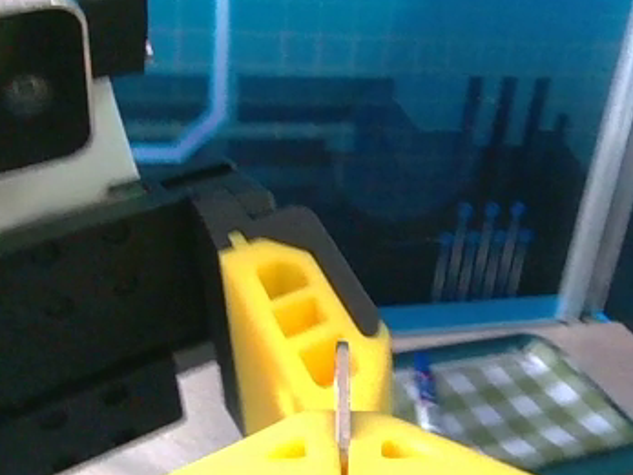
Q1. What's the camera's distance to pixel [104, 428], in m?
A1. It's about 0.188 metres away.

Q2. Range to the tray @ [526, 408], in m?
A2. That's 0.748 metres.

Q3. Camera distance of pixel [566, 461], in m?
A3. That's 0.680 metres.

